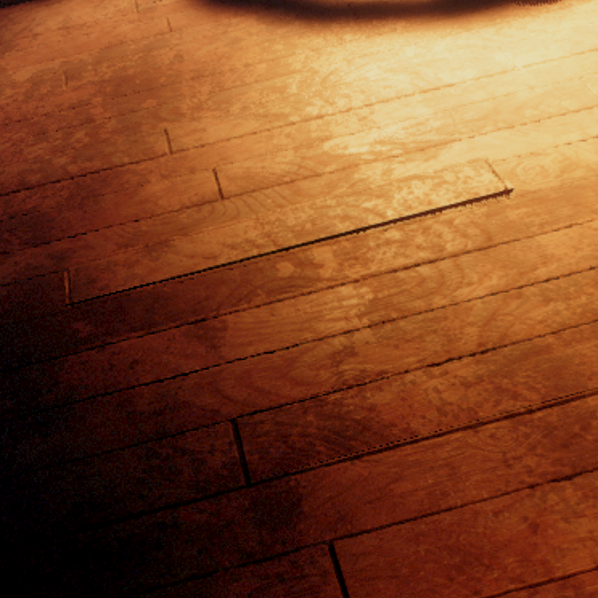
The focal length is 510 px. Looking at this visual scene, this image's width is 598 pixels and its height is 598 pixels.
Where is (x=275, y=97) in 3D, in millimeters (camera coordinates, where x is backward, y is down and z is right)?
(-3181, -1121, -149)

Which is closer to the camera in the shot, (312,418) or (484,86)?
(312,418)

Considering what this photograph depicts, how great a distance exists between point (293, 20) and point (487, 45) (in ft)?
4.26

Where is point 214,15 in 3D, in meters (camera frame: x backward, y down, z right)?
(-4.02, -1.97, -0.62)

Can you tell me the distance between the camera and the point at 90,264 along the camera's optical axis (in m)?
2.31

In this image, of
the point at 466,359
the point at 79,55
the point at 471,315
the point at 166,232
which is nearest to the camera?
the point at 466,359

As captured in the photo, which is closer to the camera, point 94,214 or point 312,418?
point 312,418

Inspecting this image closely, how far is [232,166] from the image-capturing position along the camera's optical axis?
276cm

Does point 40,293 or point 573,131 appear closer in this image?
point 40,293

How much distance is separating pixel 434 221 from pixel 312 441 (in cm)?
119

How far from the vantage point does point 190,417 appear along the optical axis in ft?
5.74

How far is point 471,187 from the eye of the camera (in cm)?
246

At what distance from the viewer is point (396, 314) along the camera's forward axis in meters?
2.02

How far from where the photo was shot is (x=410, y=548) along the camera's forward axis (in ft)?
4.64

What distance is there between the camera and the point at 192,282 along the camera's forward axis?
2.21m

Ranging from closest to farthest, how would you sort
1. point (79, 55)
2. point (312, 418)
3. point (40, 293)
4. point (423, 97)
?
point (312, 418), point (40, 293), point (423, 97), point (79, 55)

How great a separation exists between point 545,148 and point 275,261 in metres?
1.41

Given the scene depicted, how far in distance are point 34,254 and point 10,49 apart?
2.39 m

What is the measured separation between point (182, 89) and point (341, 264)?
181 cm

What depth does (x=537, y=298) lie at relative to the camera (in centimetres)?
203

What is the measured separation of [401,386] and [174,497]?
2.80 feet

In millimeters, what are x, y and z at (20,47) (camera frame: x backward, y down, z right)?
(-3964, -1796, -2051)

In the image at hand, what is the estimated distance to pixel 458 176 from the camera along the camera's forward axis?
252 cm
